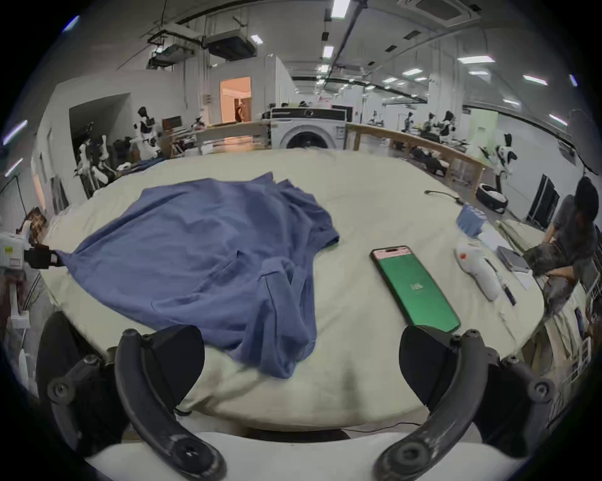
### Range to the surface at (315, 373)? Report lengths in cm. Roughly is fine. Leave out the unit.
14

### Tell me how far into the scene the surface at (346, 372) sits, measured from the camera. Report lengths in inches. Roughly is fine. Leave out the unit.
5

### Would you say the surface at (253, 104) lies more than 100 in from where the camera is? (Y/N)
Y.

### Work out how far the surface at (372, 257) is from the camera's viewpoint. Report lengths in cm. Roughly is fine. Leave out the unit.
26

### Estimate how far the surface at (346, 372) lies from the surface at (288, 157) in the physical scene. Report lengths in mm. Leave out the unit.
783

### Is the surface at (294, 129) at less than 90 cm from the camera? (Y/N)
N.

